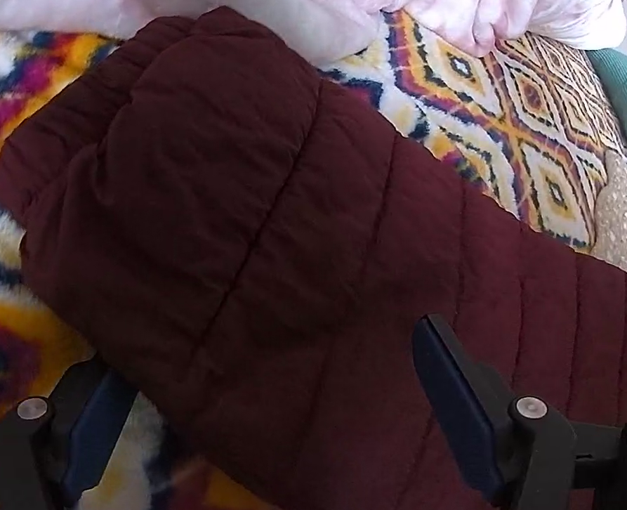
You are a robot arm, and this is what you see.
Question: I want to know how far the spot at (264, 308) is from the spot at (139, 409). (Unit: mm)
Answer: around 44mm

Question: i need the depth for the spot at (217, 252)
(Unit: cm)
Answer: around 10.6cm

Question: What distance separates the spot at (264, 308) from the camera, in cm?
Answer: around 11.1cm

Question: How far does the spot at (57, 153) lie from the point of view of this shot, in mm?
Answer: around 94mm

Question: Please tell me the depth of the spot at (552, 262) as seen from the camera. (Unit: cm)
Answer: around 17.7cm

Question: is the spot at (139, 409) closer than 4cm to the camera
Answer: no

